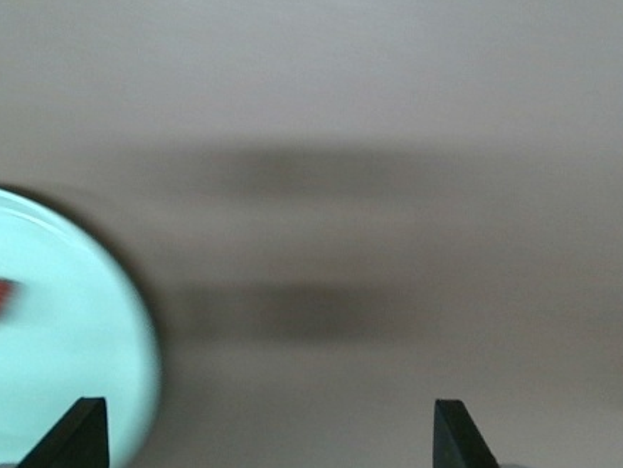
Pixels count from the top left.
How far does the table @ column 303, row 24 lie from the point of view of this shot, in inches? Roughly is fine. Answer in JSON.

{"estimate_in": 11}

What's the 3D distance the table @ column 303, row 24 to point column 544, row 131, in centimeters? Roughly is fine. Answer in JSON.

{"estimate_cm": 14}

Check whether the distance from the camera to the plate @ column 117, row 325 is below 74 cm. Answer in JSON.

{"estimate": true}

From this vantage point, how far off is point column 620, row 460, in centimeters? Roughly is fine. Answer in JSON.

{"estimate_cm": 35}

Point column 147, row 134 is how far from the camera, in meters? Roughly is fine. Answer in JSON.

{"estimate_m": 0.29}

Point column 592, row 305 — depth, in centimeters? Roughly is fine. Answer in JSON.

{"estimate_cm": 32}

